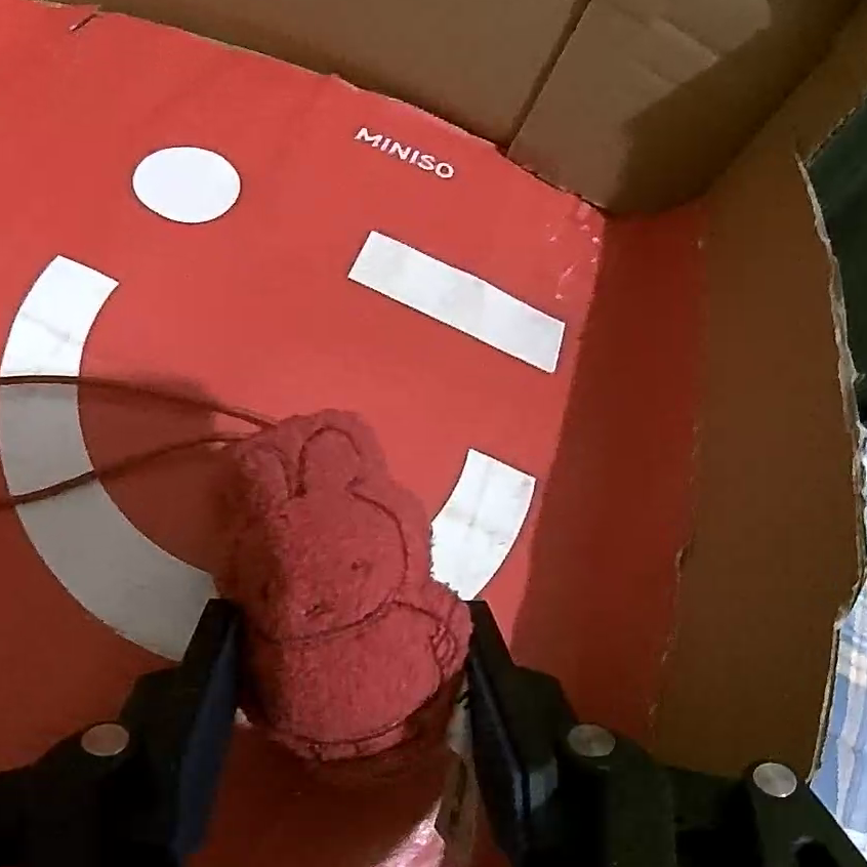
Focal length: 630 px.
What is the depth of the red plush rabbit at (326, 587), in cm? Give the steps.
Actual size: about 3.3 cm
Edge pixels: (244, 614), (431, 555)
Size in pixels = sqrt((431 - 244)^2 + (614 - 555)^2) = 196 px
Distance from the camera = focal length * actual size / size in pixels = 630 * 3.3 / 196 = 10.6 cm
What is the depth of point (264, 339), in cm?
15.5
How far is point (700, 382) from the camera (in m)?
0.14
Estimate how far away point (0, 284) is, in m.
0.14
